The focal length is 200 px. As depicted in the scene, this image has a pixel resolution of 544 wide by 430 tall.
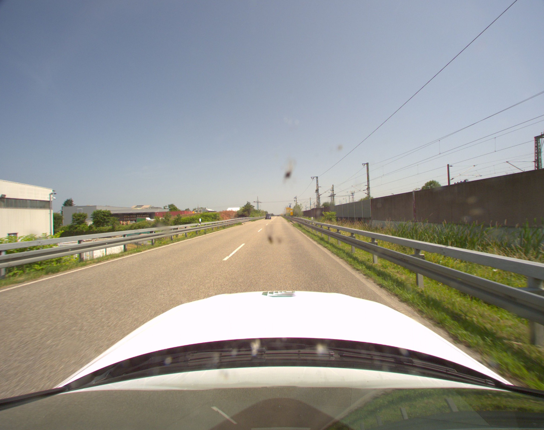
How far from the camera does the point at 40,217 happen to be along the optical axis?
34.7m

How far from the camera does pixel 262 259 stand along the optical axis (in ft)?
23.5

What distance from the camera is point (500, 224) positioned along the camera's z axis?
9.08 m

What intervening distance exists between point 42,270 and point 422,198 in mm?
18794

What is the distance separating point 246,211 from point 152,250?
44.1 metres

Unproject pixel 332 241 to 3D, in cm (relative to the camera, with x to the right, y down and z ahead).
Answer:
(334, 160, 1200)

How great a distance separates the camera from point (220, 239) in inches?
519

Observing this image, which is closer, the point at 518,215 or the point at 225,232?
the point at 518,215

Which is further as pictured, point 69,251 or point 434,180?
point 434,180

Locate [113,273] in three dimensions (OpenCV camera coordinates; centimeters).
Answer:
(-434, 158, 545)

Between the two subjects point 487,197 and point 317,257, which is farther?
point 487,197

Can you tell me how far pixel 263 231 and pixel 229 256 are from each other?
12028 mm

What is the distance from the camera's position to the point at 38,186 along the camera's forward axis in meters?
34.5

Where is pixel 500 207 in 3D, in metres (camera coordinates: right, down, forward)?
(10.01, -0.29, 9.07)

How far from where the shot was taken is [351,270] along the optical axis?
18.1ft

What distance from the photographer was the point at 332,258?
23.0ft

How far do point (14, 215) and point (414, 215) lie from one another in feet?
172

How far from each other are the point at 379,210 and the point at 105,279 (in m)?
20.8

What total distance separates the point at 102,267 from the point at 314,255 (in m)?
6.77

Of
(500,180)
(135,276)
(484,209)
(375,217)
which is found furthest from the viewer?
(375,217)

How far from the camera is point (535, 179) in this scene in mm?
7780

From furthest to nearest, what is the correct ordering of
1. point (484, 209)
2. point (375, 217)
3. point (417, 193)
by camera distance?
1. point (375, 217)
2. point (417, 193)
3. point (484, 209)

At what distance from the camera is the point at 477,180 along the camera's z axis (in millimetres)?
10080
